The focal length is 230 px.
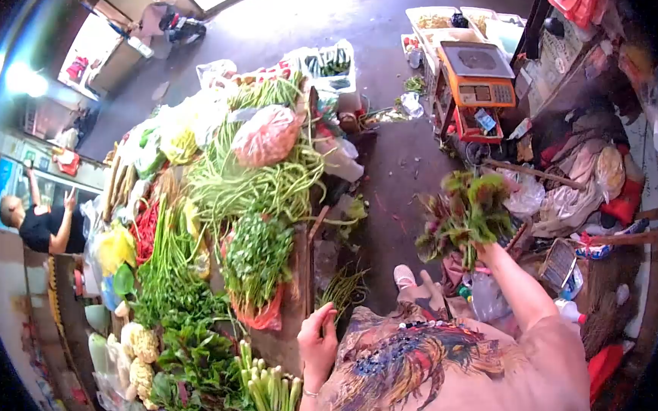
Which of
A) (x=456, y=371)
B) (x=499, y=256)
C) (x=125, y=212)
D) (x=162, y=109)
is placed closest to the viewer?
(x=456, y=371)

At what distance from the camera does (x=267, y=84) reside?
0.860 metres

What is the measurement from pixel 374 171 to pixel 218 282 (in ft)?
3.354

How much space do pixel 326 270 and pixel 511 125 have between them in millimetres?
1294

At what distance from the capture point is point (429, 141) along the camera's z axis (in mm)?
1279

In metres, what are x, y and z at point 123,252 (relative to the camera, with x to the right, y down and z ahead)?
(-0.963, 0.224, 0.758)

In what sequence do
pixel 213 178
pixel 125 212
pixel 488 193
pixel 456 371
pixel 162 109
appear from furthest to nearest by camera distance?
pixel 162 109, pixel 125 212, pixel 213 178, pixel 488 193, pixel 456 371

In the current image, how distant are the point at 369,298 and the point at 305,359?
968mm

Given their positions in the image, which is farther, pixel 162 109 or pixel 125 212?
pixel 162 109

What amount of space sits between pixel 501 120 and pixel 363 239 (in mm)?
1028

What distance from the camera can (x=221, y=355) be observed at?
58.4cm

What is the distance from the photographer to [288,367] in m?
0.572

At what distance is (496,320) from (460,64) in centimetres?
118.7

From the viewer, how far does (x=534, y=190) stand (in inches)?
30.51

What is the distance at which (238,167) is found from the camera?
0.789m

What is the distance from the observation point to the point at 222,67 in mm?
1911

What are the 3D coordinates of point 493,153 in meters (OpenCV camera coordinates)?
(0.926, -0.290, 1.052)

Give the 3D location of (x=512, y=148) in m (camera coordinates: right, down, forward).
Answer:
(1.002, -0.309, 0.957)

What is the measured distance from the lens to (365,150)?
1.377 metres

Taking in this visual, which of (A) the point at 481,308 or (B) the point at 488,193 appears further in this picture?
(A) the point at 481,308

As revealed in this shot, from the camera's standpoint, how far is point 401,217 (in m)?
1.262

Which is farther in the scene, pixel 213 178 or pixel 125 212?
pixel 125 212

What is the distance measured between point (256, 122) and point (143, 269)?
81.6cm
